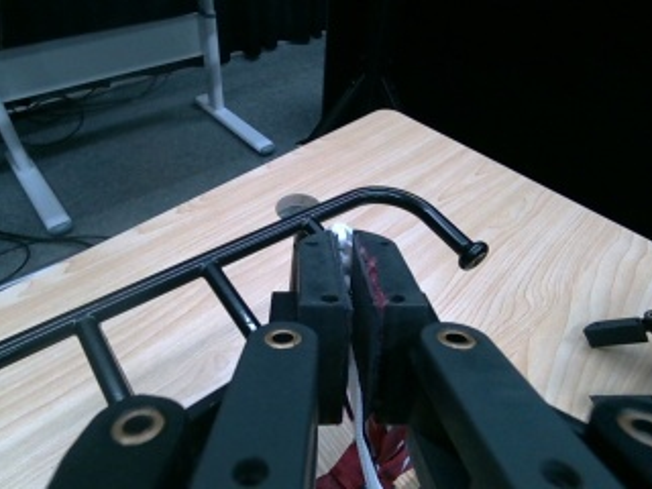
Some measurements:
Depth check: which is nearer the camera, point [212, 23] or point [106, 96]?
point [212, 23]
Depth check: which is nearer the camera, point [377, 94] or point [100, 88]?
point [377, 94]
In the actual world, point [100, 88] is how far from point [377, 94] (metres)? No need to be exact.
1.2
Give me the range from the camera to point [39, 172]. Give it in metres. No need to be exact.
1.5
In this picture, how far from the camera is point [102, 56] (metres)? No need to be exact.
1.4
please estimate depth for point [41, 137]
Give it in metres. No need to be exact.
1.6
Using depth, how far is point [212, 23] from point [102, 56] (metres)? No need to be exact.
0.4
